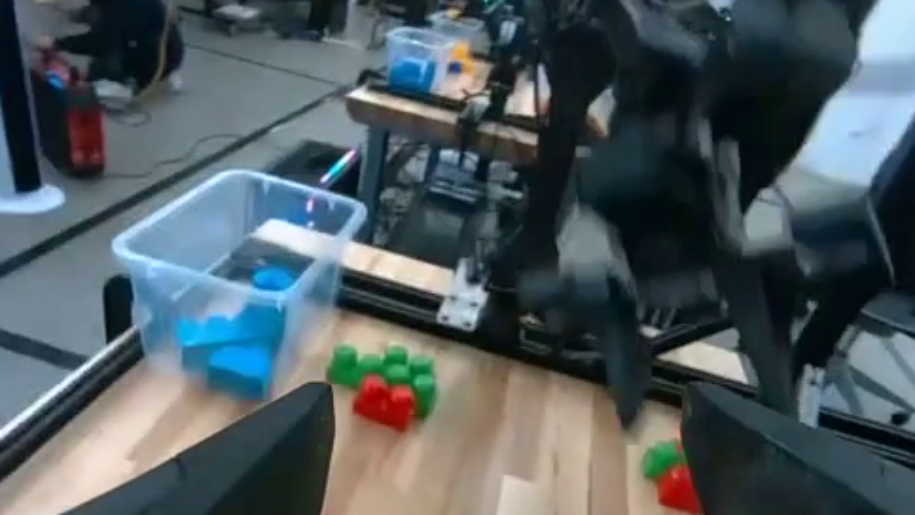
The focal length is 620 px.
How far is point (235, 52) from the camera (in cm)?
528.0
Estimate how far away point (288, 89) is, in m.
4.73
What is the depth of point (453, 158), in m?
2.96
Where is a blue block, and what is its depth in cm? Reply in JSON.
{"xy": [241, 364], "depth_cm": 63.4}
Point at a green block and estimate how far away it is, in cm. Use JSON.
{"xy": [663, 455], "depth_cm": 66.3}
